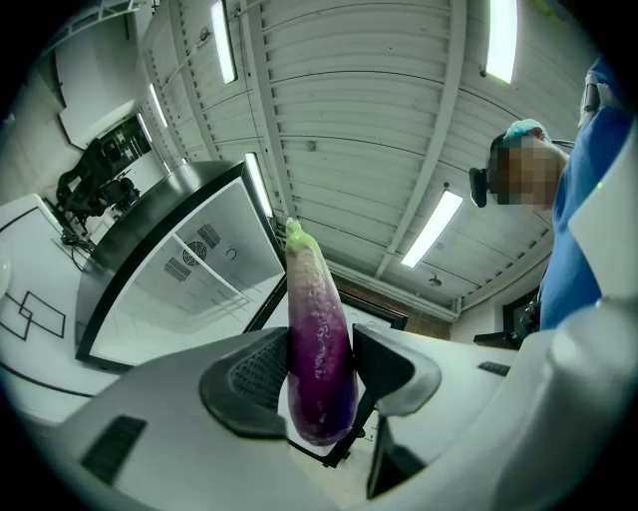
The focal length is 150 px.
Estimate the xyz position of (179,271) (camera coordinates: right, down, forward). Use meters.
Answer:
(-0.436, 0.058, 0.367)

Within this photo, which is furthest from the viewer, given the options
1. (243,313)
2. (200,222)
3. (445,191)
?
(445,191)

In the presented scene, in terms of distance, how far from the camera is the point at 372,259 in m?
2.867

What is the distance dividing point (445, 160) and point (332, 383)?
1908mm

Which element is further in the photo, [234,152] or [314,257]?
[234,152]

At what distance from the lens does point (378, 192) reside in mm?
1808

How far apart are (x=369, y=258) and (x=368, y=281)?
45.1 cm

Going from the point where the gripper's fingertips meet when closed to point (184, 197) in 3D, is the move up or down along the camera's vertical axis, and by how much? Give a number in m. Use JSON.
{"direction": "up", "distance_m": 0.143}

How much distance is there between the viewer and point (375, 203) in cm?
195.5

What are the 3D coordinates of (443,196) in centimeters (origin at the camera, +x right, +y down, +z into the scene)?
(112.3, -52.4, 111.3)

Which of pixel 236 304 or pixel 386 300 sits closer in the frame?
pixel 236 304

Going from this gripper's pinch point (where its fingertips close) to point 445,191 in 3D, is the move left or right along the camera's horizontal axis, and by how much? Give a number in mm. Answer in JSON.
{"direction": "right", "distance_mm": 1119}

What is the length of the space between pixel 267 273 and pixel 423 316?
3.334 meters

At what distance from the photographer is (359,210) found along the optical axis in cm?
218.3

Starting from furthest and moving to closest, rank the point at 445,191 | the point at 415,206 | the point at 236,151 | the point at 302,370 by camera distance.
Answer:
the point at 236,151 → the point at 415,206 → the point at 445,191 → the point at 302,370

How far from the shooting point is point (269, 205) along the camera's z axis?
2495 millimetres

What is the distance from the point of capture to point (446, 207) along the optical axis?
3.818ft

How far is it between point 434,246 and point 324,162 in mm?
1961

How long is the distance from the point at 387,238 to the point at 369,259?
733mm

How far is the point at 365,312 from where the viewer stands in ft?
1.392

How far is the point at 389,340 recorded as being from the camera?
2.63 inches

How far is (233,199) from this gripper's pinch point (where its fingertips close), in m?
0.341

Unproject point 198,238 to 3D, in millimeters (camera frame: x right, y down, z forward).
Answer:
(-379, -47, 395)

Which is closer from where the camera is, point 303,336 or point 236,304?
point 303,336

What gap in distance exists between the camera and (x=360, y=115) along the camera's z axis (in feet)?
3.989

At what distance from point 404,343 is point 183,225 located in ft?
1.715

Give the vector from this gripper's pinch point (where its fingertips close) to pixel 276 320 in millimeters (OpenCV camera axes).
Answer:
(-146, 159, 331)
